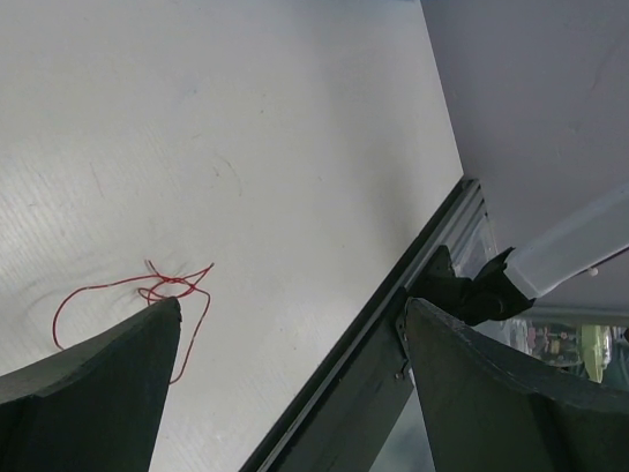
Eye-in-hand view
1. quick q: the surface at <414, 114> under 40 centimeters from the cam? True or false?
false
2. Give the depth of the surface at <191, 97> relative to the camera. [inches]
14.6
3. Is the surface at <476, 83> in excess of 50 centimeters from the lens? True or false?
true
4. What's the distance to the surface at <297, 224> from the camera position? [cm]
46.6
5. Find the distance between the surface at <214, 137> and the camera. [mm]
387
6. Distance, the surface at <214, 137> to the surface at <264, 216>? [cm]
8.7
